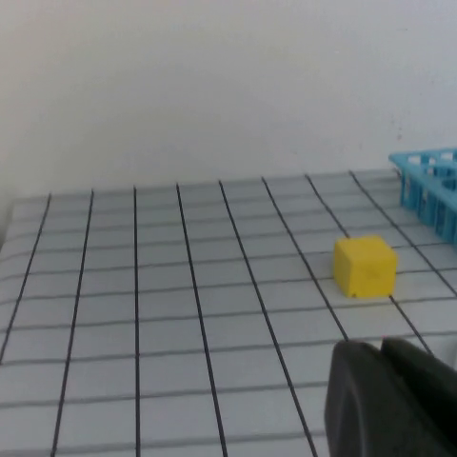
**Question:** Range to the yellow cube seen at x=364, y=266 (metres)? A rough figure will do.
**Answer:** Somewhere near 0.46 metres.

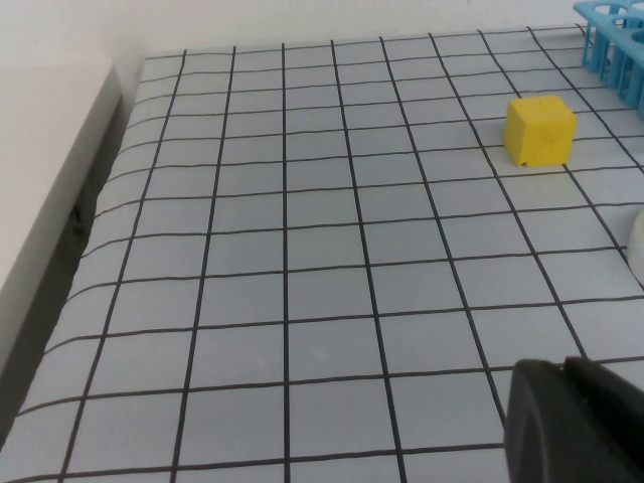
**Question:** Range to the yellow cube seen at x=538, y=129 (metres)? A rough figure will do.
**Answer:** Somewhere near 0.43 metres.

